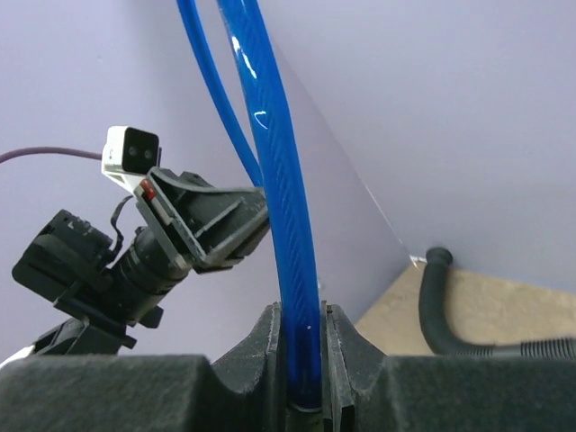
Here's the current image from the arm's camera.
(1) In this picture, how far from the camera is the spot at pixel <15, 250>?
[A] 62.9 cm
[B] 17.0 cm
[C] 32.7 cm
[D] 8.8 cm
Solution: [A] 62.9 cm
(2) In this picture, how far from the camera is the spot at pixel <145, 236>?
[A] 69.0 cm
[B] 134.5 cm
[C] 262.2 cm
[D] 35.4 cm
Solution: [D] 35.4 cm
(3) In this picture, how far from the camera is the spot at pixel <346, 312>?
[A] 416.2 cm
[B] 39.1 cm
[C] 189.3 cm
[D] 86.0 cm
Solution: [D] 86.0 cm
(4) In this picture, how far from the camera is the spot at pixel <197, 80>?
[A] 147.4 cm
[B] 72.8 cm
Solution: [B] 72.8 cm
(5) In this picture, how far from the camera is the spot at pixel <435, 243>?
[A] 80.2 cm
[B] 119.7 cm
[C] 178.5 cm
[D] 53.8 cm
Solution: [A] 80.2 cm
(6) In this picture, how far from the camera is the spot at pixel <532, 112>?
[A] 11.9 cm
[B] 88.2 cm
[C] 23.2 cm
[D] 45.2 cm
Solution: [D] 45.2 cm
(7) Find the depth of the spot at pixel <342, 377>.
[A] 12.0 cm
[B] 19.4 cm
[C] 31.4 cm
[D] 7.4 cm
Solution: [D] 7.4 cm
